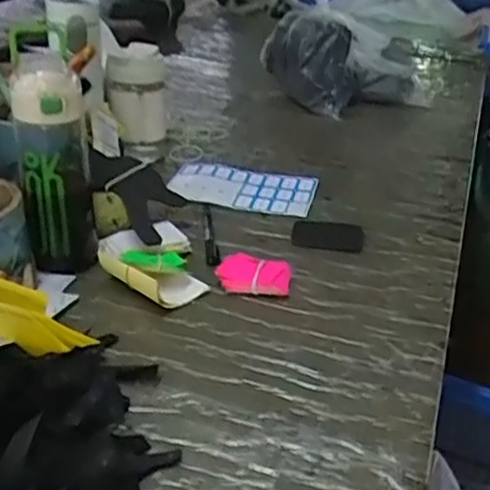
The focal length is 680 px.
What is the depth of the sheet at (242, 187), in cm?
94.9
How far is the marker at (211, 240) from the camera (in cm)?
83.3
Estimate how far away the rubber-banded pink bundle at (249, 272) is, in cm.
73.6
